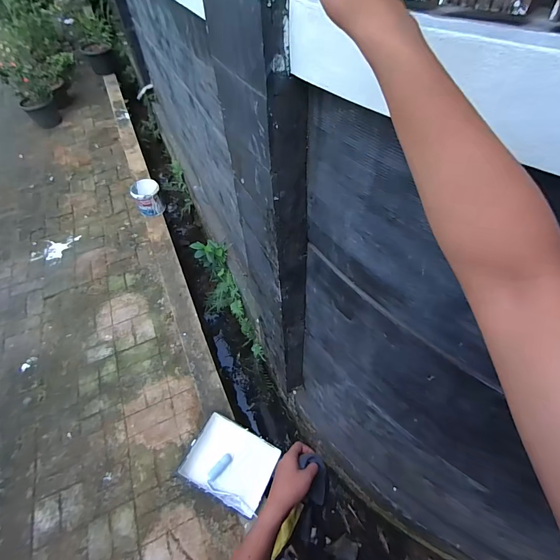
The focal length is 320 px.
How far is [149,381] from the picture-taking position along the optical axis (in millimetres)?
1787

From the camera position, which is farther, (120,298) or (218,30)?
(120,298)

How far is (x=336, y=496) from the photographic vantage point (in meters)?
1.663

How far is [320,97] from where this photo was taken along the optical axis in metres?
0.578

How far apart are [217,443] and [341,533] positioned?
30.71 inches

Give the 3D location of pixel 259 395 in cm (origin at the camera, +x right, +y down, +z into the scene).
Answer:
(-13.0, 72.2, 202.3)

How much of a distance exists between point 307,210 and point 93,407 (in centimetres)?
165.2

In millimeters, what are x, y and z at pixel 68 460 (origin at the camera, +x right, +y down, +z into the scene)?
(-1046, 891, 1596)

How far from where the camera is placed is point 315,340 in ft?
3.803

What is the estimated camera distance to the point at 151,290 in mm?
2132

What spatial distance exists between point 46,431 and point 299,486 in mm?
1772

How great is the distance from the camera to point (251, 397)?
2016mm

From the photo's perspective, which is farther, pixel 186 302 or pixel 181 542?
pixel 186 302

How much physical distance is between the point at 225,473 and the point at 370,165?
1.337 metres

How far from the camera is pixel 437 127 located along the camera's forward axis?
0.846 ft

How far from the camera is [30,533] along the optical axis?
4.695 ft

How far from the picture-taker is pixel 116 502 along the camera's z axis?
1477 millimetres

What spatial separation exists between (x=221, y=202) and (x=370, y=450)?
4.985 feet

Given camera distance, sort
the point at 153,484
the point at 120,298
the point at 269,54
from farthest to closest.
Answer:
the point at 120,298 > the point at 153,484 > the point at 269,54

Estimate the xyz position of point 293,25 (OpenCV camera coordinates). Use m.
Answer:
(0.021, -0.402, 0.510)

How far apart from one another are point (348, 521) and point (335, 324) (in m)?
1.235

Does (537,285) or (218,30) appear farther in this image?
(218,30)

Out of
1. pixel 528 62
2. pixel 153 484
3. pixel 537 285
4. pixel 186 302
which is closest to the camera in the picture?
pixel 537 285
